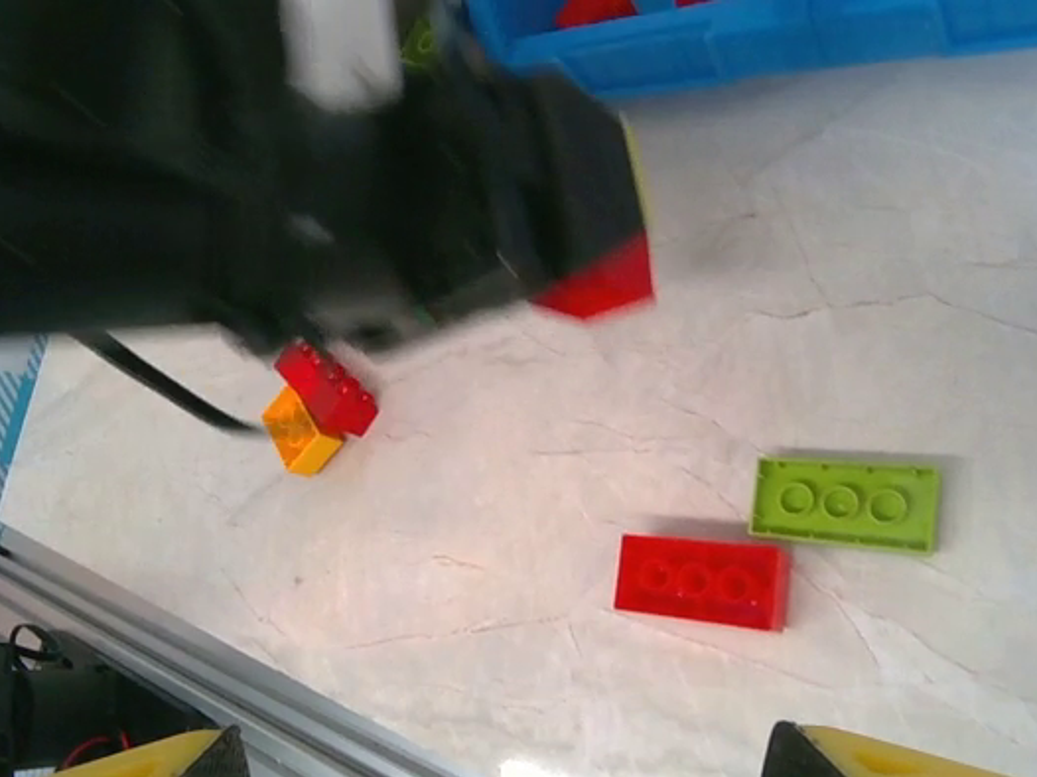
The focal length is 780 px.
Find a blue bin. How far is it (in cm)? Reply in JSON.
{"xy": [669, 48], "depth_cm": 33.4}
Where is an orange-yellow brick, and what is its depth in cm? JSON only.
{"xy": [306, 448], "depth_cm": 43.9}
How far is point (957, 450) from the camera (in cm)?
27.9
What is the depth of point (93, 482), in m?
0.607
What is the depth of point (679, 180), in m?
0.365
